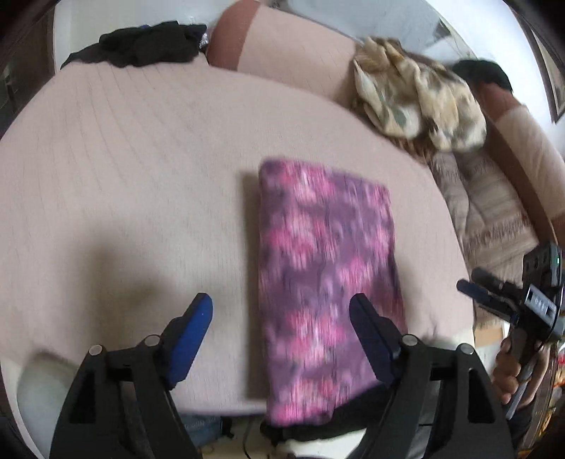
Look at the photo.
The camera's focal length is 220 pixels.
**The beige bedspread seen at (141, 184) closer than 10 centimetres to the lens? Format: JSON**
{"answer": false}

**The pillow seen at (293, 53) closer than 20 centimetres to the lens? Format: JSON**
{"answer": false}

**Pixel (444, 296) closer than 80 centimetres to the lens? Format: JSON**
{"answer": true}

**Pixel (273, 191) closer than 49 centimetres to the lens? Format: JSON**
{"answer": true}

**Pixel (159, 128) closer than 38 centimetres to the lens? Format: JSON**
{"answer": true}

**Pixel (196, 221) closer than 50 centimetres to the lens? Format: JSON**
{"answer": true}

